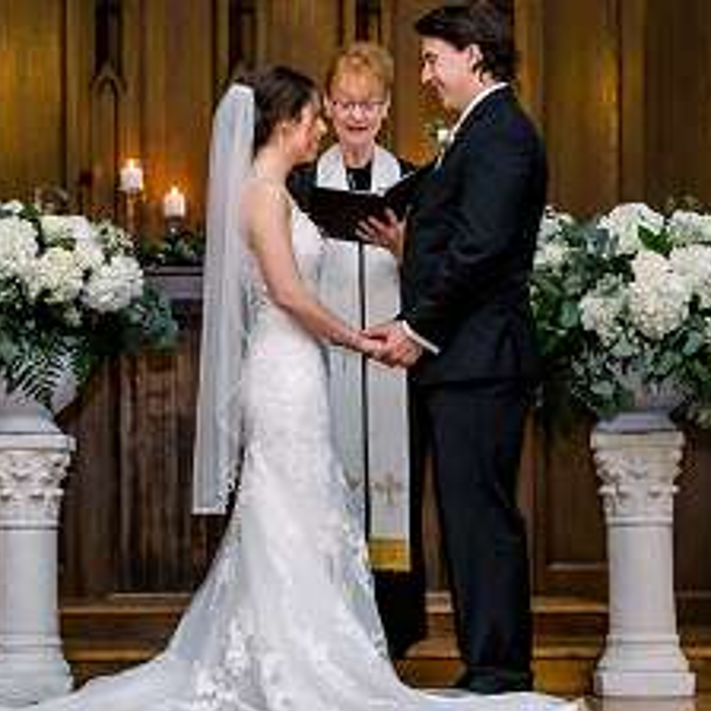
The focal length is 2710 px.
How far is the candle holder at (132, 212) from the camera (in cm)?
1001.6
